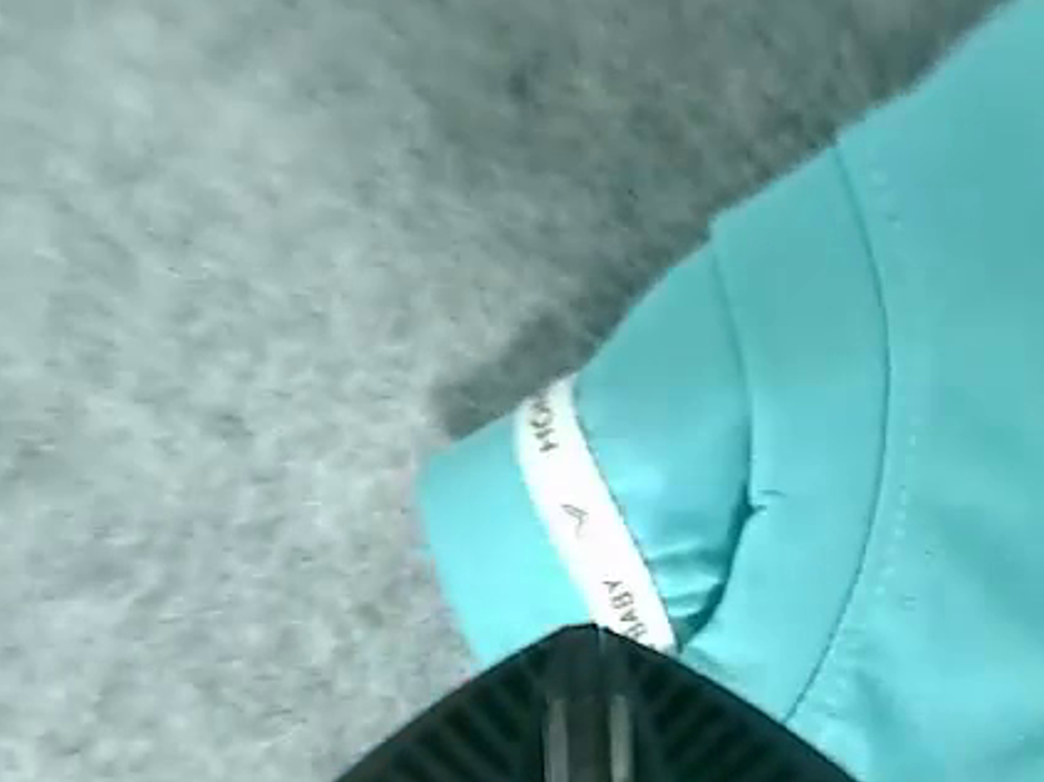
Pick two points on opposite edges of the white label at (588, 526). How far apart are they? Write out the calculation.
True size ~ 1.1 cm
Edge pixels: (553, 540), (619, 514)
Size in pixels = sqrt((619 - 553)**2 + (540 - 514)**2) = 71 px
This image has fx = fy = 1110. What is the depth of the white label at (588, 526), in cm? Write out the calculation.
Distance = focal length * true size / size in pixels = 1110 * 1.1 / 71 = 17.2 cm
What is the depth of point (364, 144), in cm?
16.5
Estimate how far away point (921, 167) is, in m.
0.163
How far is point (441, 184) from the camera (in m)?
0.166
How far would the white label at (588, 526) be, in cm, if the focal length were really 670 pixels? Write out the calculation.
Distance = focal length * true size / size in pixels = 670 * 1.1 / 71 = 10.4 cm
